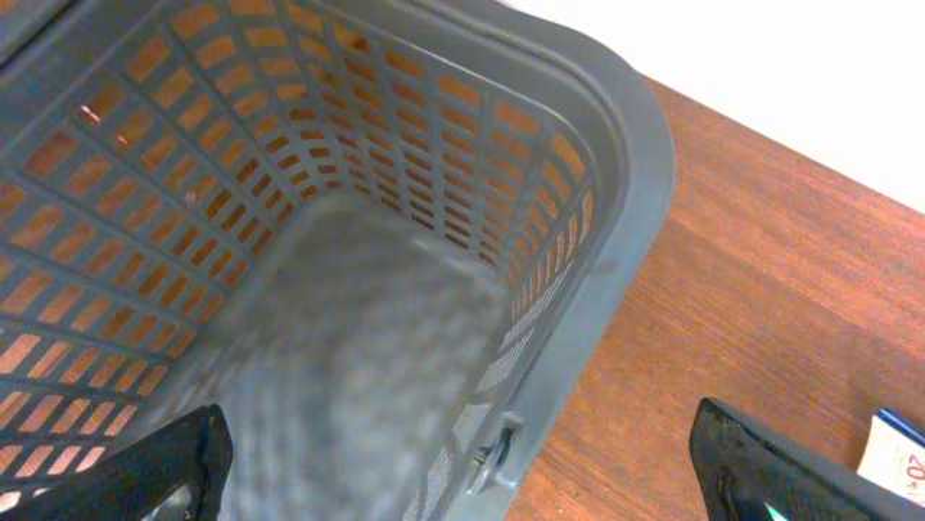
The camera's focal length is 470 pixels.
Which side would I find the grey basket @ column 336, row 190 on relative to my fingers, left or right? -> left
Would the grey basket remain out ahead of the end effector after it moves 50 centimeters forward? Reply YES or NO. -> NO
